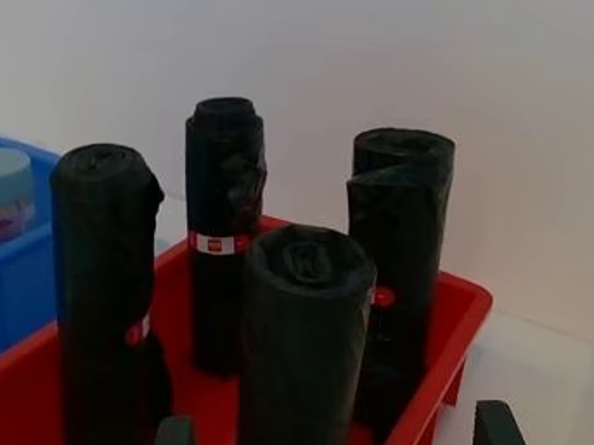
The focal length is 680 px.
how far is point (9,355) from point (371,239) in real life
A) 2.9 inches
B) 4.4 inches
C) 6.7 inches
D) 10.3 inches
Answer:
C
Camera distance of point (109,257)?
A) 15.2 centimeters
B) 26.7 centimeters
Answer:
B
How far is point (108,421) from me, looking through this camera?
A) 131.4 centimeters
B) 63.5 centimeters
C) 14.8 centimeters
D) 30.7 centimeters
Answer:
D
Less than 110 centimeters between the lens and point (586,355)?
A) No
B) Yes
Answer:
B
